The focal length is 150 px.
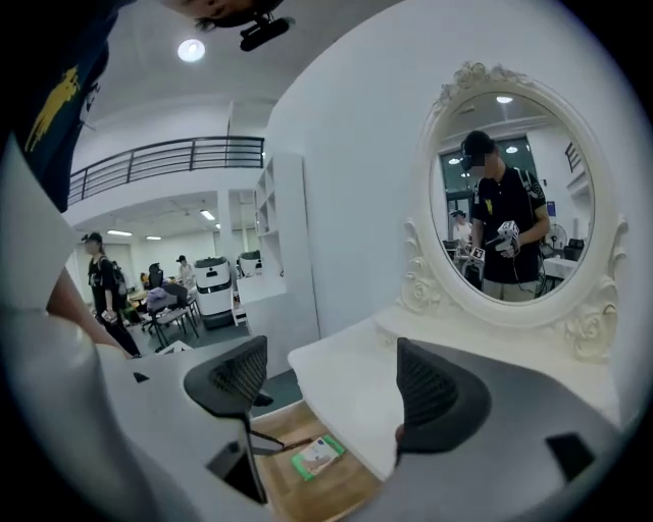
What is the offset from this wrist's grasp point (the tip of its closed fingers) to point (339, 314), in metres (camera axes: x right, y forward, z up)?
(0.068, 0.951, -0.307)

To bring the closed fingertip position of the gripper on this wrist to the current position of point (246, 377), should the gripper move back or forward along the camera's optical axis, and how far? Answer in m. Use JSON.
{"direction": "back", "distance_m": 0.043}

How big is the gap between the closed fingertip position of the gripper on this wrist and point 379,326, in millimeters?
455

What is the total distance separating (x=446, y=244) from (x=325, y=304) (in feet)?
3.27

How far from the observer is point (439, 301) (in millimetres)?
421

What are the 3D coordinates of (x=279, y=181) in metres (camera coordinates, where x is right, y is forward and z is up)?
(-0.429, 1.168, 0.678)

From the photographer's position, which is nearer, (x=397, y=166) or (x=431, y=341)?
(x=431, y=341)

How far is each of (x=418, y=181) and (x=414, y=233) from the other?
0.17 meters

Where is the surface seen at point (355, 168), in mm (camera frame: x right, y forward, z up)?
(124, 695, 471)

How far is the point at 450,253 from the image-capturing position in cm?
40.2

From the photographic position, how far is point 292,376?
1.23m

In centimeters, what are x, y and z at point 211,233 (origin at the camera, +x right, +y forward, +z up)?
(-345.5, 382.4, 85.5)

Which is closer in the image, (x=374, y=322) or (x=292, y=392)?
(x=374, y=322)

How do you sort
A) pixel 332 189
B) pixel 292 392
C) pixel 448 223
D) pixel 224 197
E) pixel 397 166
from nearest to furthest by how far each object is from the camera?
pixel 448 223 → pixel 397 166 → pixel 332 189 → pixel 292 392 → pixel 224 197

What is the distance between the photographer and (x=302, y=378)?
0.39 m

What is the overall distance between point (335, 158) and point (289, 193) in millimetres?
545

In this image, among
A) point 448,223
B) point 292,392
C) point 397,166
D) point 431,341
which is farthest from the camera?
point 292,392

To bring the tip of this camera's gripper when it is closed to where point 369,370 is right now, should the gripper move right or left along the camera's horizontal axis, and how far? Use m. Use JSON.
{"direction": "right", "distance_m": 0.121}

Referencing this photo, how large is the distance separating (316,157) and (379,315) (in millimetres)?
1125

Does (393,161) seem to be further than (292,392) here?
No

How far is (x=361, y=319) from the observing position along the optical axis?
2.718 ft

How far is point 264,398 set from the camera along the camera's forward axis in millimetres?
210

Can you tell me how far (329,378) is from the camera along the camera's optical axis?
1.249 ft

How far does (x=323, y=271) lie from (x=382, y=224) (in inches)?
26.03

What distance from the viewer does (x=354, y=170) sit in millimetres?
706

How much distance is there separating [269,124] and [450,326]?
413.6cm

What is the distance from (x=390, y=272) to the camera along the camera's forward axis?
620mm
